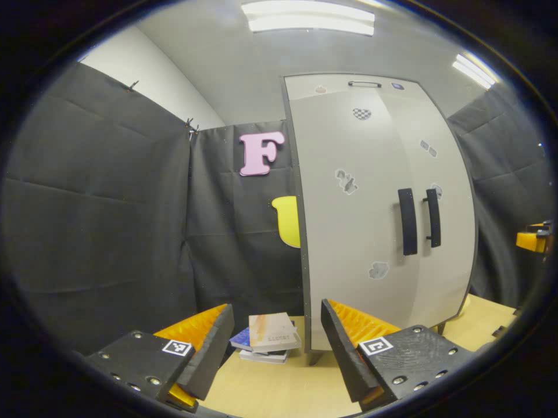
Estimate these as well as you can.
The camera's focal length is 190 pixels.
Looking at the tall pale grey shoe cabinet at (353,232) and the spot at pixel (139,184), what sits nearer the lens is the tall pale grey shoe cabinet at (353,232).
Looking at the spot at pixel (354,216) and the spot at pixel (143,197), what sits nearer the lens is the spot at pixel (354,216).
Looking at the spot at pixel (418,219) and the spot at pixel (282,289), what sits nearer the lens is the spot at pixel (418,219).
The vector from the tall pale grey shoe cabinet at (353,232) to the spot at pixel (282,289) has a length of seventy-one centimetres.
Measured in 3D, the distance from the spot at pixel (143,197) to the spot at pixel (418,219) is one hundred eight centimetres.
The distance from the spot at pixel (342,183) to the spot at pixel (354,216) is nine centimetres.
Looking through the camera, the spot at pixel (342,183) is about forty-two centimetres away.
